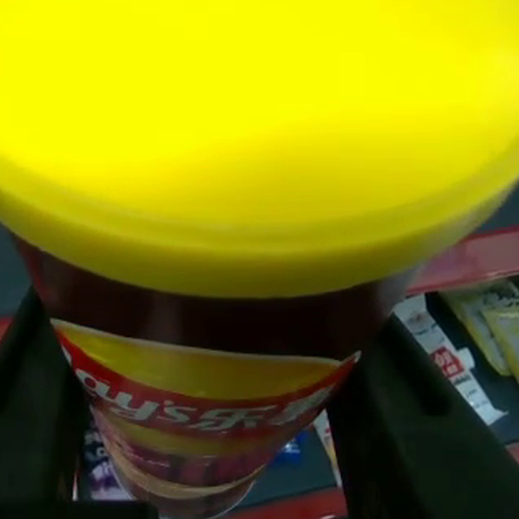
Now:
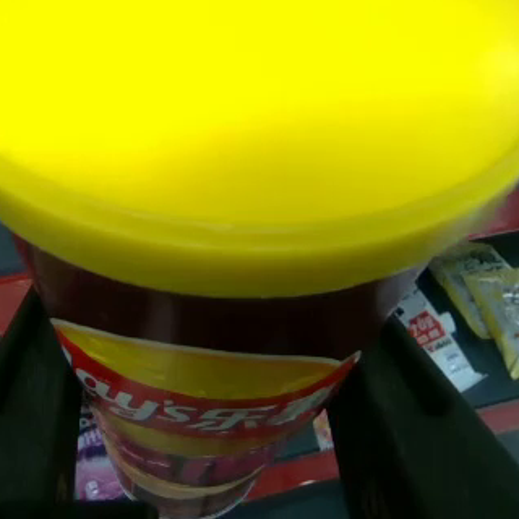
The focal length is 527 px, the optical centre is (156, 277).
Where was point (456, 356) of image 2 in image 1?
[475, 392]
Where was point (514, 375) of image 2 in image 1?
out of view
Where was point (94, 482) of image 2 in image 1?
hidden
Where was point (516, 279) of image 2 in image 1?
out of view
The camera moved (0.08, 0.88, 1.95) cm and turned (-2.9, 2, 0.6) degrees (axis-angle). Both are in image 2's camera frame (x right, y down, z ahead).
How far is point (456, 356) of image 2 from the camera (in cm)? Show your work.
Same point in image 1: (475, 392)
Lens distortion: small
With the camera's turn undone = (475, 392) rotated by (2.9, -2, -0.6) degrees = (449, 359)
Parallax in x = 449 - 456 = -7 px, too small to triangulate
Estimated depth ≈ 74.5 cm
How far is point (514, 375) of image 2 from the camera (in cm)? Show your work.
Same point in image 1: out of view, so can't triangulate
Estimated depth ≈ 74.0 cm
